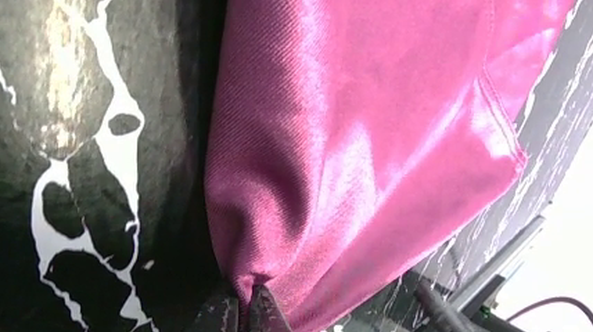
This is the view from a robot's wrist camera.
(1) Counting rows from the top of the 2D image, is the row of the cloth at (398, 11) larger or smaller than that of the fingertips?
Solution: The row number is smaller for the cloth at (398, 11).
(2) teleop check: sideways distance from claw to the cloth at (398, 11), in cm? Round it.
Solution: Looks like 4 cm to the right.
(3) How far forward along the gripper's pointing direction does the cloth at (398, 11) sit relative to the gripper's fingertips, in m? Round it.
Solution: 0.07 m from the fingertips.
